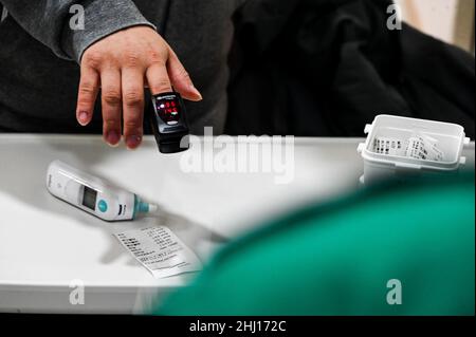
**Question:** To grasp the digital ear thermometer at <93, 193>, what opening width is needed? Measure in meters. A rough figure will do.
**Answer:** Around 0.04 m

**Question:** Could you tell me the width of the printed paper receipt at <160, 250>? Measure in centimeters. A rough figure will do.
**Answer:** Around 5 cm

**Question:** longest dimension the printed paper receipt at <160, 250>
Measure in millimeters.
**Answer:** Around 105 mm

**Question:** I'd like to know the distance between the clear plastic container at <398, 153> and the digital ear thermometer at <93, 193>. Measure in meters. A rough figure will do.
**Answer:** Around 0.37 m

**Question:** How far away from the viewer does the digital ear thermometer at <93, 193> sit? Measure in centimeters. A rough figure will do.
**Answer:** Around 134 cm

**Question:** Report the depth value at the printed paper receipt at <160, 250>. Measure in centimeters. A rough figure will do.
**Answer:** Around 129 cm

